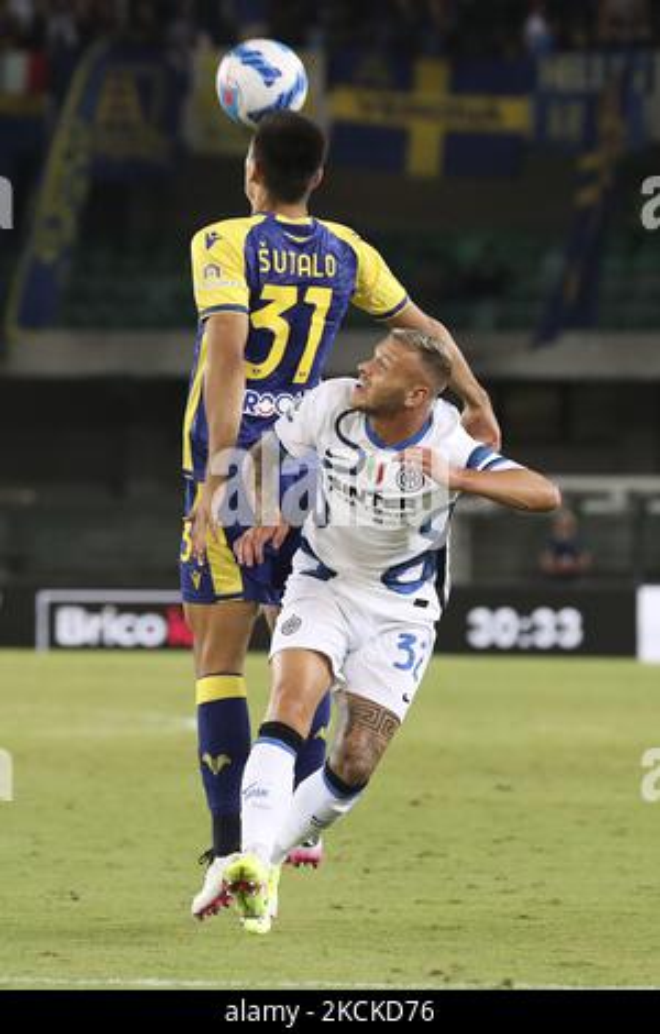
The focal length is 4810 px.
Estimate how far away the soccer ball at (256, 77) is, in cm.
1600.0
